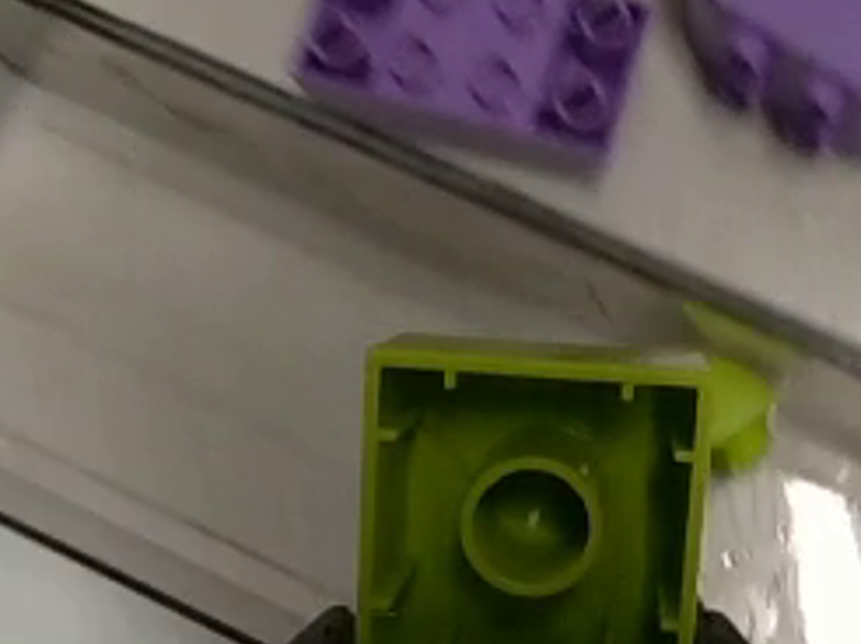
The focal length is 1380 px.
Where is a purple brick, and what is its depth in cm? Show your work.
Position in the image: (432, 40)
Edge pixels: (313, 11), (629, 90)
Size in the image = sqrt((629 - 313)^2 + (90 - 11)^2) = 326 px
Actual size: about 6.1 cm
Depth = focal length * actual size / size in the image = 1380 * 6.1 / 326 = 25.8 cm
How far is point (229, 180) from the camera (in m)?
0.28
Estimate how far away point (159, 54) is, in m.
0.22
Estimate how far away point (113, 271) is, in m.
0.28
